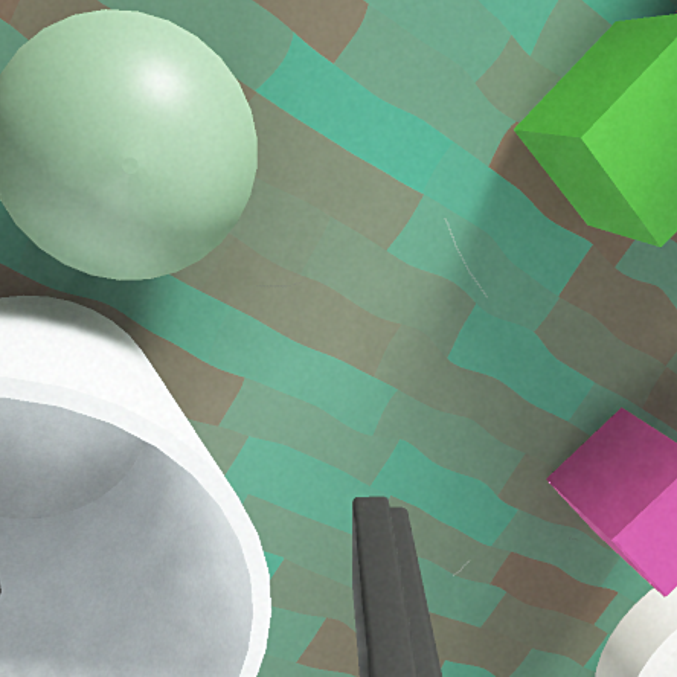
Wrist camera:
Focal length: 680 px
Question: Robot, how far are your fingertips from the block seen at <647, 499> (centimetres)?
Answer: 15.9 centimetres

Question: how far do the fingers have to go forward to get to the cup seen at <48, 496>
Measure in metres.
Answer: 0.074 metres

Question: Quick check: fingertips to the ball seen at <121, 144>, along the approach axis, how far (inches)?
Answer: 1.6 inches

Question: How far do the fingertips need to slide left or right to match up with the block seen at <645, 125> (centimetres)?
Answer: 10.0 centimetres to the right

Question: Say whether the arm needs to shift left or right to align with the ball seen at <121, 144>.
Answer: left

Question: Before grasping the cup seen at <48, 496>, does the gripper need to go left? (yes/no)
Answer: yes

